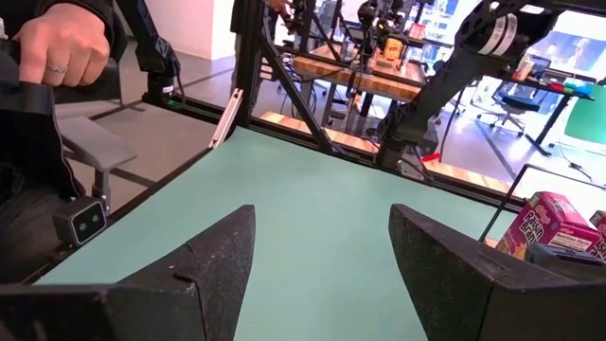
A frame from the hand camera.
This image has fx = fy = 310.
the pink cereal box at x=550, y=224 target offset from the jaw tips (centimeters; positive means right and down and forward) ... (27.6, 12.7, 21.0)
